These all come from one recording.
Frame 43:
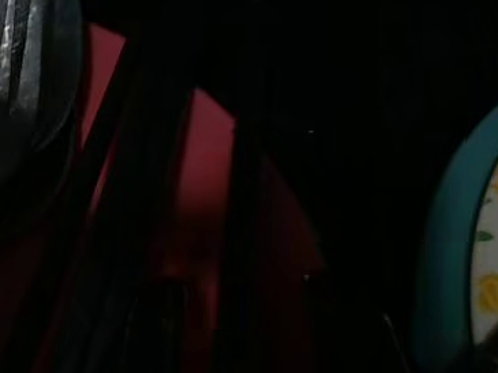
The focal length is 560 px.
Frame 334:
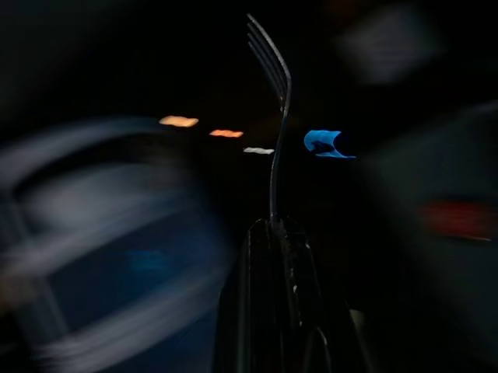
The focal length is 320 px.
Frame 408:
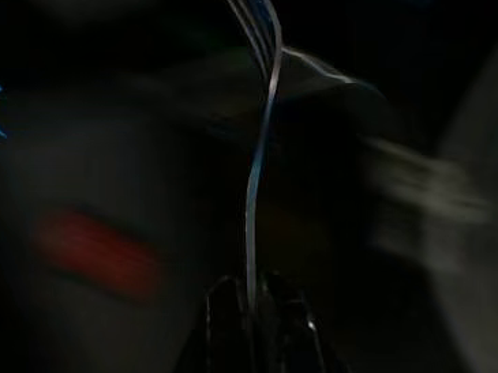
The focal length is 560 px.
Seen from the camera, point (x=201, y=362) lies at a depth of 85 millimeters.
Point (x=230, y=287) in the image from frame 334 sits 80 millimeters from the camera.
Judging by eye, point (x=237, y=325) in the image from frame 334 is 69 millimeters from the camera.
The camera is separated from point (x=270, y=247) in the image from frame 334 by 87 millimeters.
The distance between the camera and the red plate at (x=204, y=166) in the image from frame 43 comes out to 123 millimeters.
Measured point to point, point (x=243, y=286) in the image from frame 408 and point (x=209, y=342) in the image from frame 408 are 19 millimeters apart.
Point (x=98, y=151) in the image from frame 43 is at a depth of 123 millimeters.
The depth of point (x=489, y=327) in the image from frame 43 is 122 millimeters.
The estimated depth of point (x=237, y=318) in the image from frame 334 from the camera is 70 millimeters.
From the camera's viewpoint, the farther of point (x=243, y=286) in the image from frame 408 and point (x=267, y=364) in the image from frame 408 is point (x=243, y=286) in the image from frame 408.
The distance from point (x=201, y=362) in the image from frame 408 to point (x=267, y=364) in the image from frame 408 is 10 millimeters.
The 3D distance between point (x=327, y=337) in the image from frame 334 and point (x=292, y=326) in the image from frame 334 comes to 7 millimeters.
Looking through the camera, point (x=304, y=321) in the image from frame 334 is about 65 millimeters away.
